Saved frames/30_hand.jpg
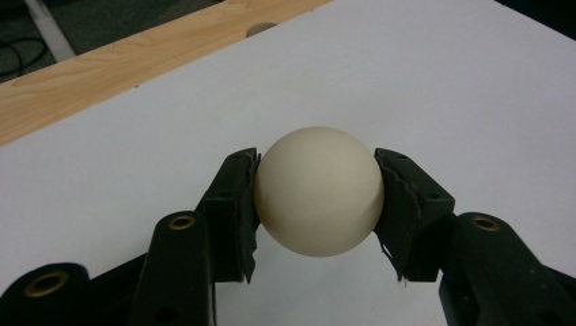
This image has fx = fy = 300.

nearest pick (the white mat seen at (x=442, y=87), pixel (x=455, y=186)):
Pixel (x=455, y=186)
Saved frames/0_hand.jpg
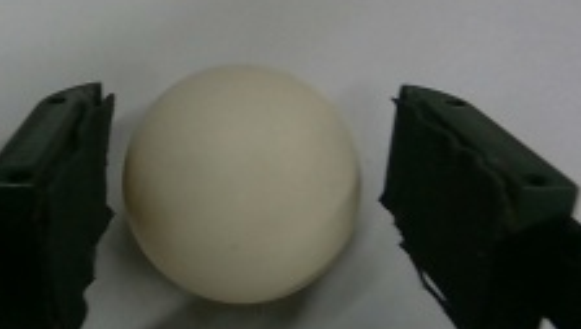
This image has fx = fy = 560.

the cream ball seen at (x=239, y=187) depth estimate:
8.1 cm
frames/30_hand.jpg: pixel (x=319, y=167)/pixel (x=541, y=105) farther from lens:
Pixel (x=541, y=105)
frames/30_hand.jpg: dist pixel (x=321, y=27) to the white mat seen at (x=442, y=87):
13.3 cm
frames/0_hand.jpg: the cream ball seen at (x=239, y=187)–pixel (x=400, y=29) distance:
7.5 cm
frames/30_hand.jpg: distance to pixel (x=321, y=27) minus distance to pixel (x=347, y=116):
6.2 cm
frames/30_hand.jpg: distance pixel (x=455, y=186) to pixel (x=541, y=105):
13.8 cm
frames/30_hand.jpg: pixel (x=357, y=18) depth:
31.7 cm
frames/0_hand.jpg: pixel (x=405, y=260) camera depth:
11.9 cm
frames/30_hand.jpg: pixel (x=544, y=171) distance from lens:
22.5 cm
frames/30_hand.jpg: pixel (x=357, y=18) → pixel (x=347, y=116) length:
14.3 cm
